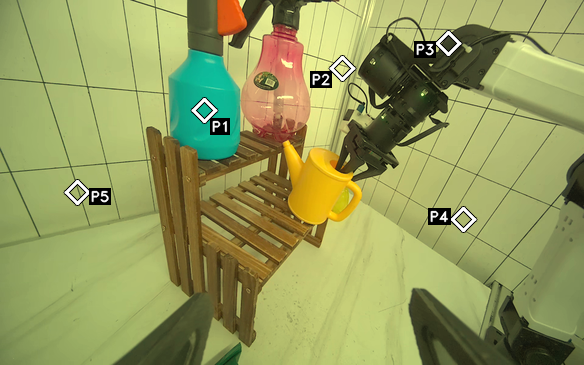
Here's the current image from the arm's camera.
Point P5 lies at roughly 44.1 cm from the camera.
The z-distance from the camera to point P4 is 65.5 cm.
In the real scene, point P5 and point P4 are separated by 102.8 cm, point to point.
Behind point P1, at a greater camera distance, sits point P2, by 57.0 cm.
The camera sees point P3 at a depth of 26.0 cm.
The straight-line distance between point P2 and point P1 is 72.8 cm.
